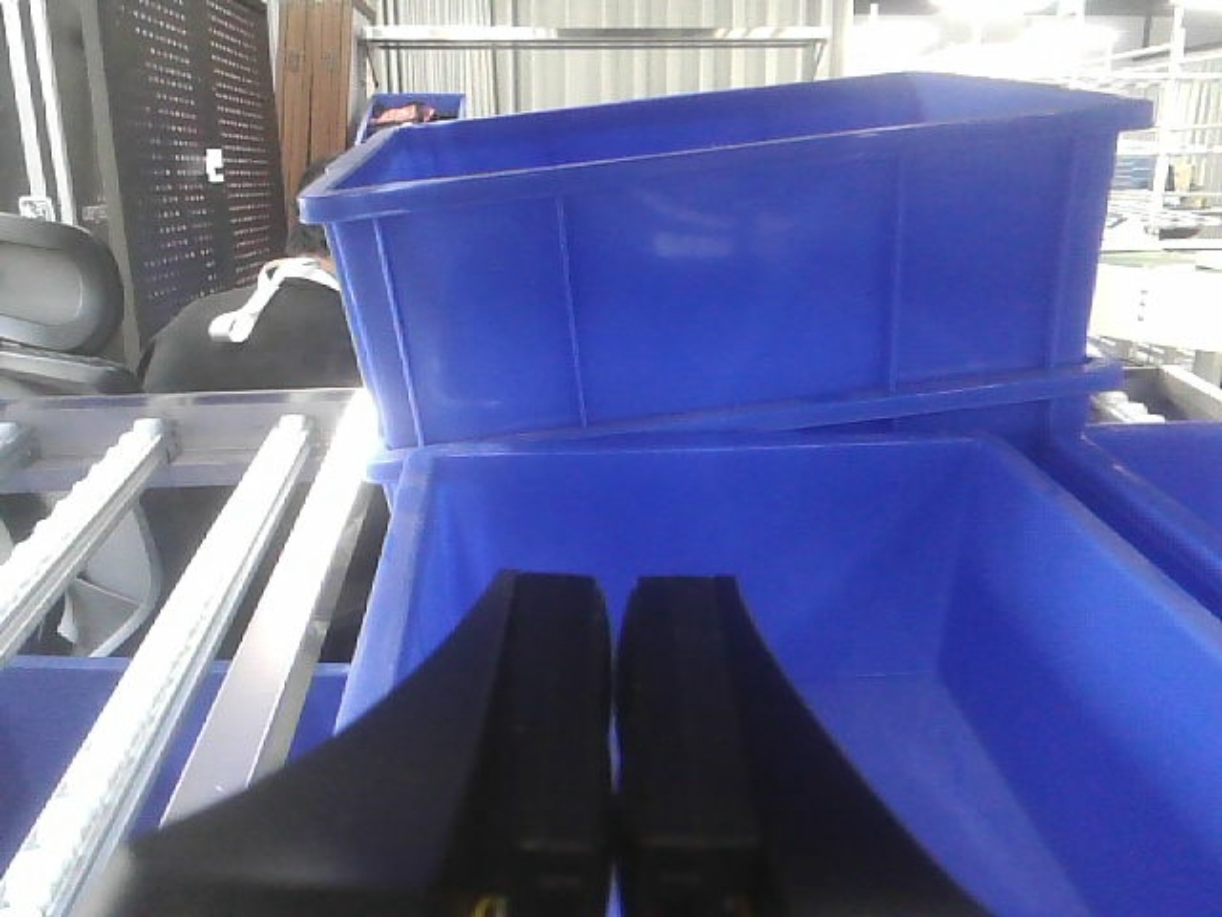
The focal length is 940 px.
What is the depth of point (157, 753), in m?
0.58
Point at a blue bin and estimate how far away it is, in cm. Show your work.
Position in the image: (621, 262)
Edge pixels: (346, 293), (1105, 209)
Span in the image = √((1105 − 346)² + (293 − 209)²) = 764 px
Physical span ≈ 43.1 cm
Distance from the camera = focal length × physical span / span in the image = 940 × 43.1 / 764 = 53.0 cm
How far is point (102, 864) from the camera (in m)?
0.49
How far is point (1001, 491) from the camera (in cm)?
52.4
